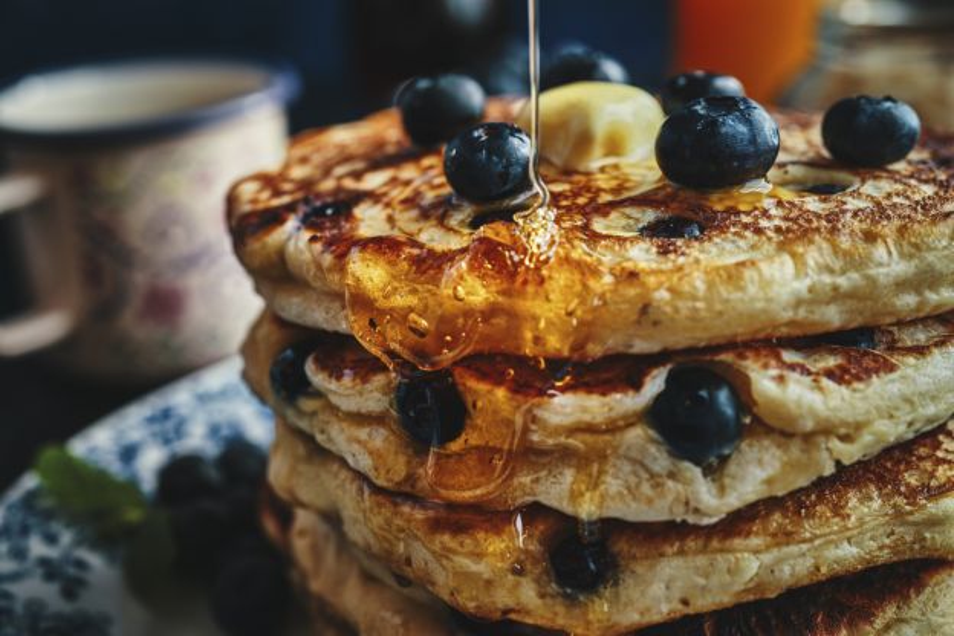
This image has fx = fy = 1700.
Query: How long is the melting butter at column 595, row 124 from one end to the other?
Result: 2.1 centimeters
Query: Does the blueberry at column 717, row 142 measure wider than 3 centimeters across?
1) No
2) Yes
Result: 1
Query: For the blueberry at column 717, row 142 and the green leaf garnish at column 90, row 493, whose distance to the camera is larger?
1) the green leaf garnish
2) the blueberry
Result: 1
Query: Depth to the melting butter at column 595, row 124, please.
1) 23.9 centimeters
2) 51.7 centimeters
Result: 1
